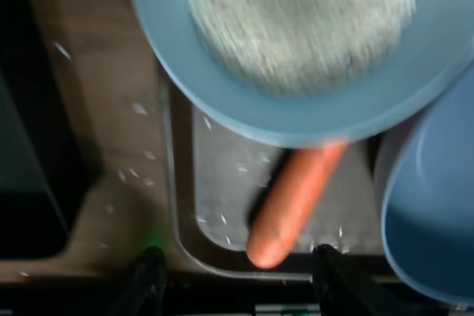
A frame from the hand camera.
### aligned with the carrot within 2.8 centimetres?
no

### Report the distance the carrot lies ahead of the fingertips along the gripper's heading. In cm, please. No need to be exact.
7 centimetres

